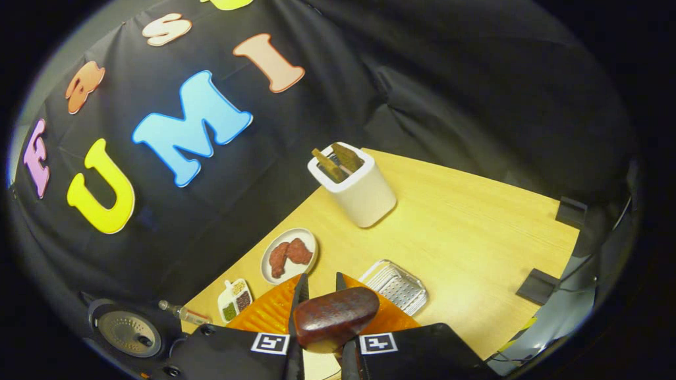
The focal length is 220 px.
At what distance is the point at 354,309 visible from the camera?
0.229ft

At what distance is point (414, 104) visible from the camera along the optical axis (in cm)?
82.2

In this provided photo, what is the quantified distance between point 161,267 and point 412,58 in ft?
4.68

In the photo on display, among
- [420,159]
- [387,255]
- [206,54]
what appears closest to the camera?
[387,255]

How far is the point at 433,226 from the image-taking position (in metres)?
0.44

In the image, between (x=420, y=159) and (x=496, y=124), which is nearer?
(x=496, y=124)

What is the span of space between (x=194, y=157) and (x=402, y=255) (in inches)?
28.96

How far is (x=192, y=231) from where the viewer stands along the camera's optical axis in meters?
0.66

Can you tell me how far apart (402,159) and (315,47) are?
2.172 feet

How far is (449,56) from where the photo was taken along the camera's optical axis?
0.55 m

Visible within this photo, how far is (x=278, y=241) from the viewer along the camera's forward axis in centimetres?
68.3

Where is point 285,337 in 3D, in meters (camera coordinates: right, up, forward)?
(-0.019, -0.066, 0.062)

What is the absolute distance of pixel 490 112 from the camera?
62.5 cm

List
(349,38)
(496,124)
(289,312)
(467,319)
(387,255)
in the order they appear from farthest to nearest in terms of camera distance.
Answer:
(349,38) > (496,124) > (387,255) > (467,319) > (289,312)

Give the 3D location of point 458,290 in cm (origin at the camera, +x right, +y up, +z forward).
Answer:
(22.7, -20.9, 30.3)

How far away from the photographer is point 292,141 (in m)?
0.82

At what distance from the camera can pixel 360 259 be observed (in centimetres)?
48.5

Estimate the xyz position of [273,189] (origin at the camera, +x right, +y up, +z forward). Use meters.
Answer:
(-0.259, 0.003, 0.824)

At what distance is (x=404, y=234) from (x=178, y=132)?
79.6 cm

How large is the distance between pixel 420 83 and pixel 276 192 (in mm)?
816

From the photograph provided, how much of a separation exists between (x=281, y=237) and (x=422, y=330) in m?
0.67

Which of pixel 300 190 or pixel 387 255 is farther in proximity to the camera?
pixel 300 190

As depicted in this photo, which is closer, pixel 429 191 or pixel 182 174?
pixel 429 191
